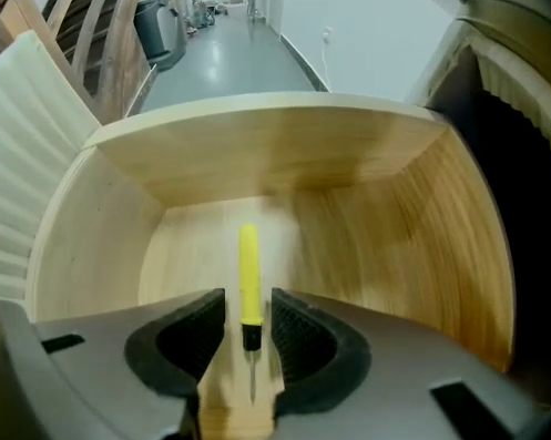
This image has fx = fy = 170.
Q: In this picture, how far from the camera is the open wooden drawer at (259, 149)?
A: Around 10.1 centimeters.
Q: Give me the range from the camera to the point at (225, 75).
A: Around 98.6 centimeters.
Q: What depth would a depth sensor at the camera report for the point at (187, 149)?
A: Estimated at 8.4 centimeters.
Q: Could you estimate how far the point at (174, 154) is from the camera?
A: Somewhere near 8.5 centimeters.
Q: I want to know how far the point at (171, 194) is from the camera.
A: About 12.7 centimeters from the camera.
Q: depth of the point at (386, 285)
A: 14.6 centimeters, roughly.
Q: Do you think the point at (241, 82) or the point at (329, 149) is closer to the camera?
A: the point at (329, 149)
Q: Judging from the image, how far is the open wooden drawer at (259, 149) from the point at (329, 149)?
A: Around 5.2 centimeters.
